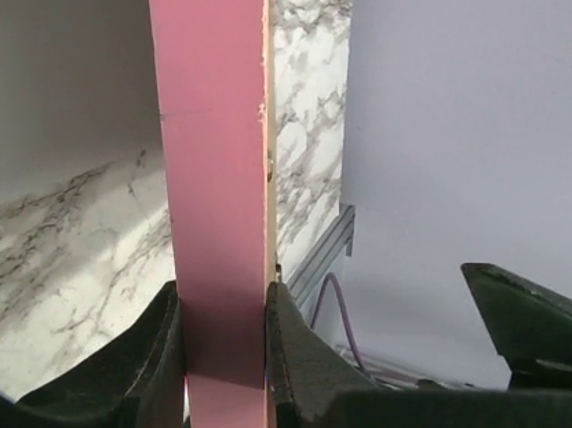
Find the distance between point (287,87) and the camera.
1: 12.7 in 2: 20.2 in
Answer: 2
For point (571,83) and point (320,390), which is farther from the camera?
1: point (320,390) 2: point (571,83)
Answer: 2
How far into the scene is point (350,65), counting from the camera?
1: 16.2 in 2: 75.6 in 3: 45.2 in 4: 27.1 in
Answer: 4
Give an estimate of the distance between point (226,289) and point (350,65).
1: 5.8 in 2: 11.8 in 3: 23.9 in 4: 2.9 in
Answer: 3
